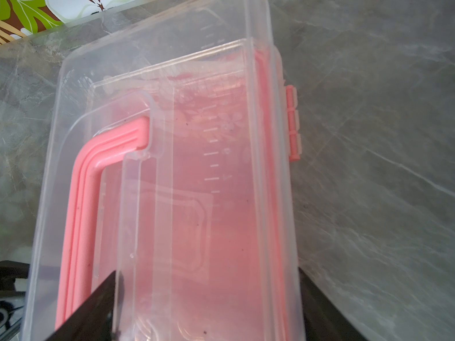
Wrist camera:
- L/R of the pink handle at [106, 149] w.r.t. gripper: left
- forward reach from the fingertips to the pink handle at [106, 149]: 4 centimeters
